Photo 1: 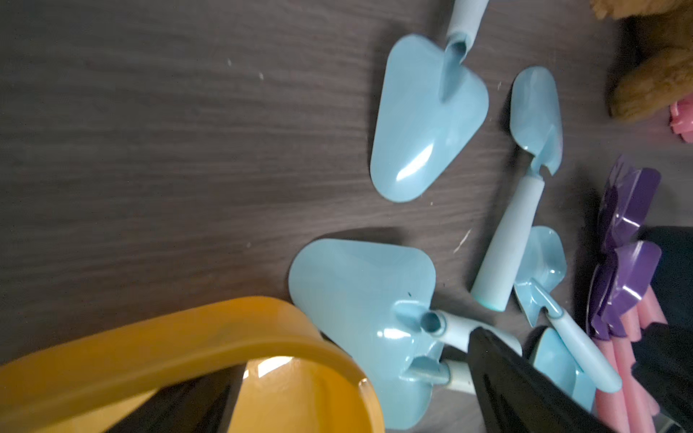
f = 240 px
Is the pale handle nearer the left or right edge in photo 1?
right

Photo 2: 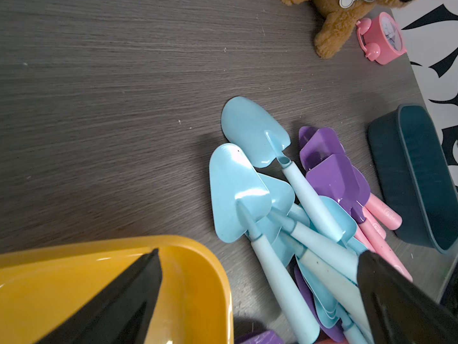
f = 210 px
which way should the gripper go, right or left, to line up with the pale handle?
right

